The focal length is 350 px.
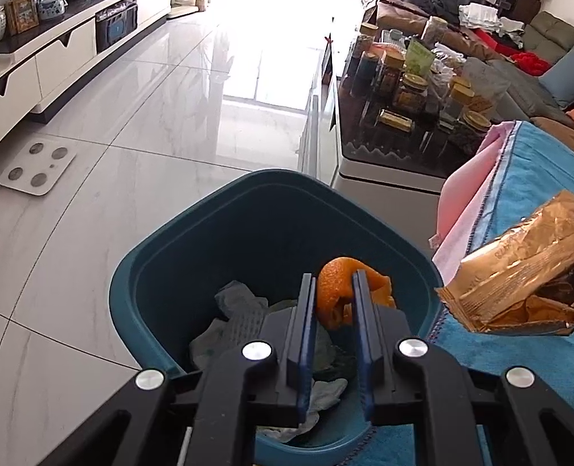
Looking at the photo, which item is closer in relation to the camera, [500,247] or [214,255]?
[500,247]

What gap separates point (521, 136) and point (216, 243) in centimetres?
34.8

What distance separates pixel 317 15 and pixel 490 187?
10.753ft

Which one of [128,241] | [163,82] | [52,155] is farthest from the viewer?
[163,82]

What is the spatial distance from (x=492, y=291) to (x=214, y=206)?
201 mm

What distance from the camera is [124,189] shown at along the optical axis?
109.3 centimetres

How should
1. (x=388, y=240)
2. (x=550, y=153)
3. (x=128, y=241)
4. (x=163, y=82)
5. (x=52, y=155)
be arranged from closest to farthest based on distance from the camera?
(x=388, y=240)
(x=550, y=153)
(x=128, y=241)
(x=52, y=155)
(x=163, y=82)

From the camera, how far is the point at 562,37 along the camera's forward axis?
5.296 ft

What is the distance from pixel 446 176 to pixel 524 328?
0.73 metres

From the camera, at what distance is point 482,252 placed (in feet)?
0.45

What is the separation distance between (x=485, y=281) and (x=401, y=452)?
0.08 meters

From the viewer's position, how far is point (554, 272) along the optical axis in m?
0.11

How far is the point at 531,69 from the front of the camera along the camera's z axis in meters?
1.70

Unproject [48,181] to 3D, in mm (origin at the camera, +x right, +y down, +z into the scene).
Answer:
(-859, -149, 1027)

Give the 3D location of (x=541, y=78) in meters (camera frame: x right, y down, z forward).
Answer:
(1.579, -0.942, 1.607)

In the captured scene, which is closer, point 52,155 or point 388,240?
point 388,240

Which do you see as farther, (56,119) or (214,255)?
(56,119)

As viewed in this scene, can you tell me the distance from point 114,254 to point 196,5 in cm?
243.6

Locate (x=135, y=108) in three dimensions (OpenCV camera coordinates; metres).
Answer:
(-0.697, -0.529, 1.398)

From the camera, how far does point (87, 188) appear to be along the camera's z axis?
3.467ft

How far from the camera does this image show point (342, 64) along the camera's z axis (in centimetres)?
117.9

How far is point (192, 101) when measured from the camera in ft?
4.98

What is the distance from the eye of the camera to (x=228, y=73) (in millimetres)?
1756
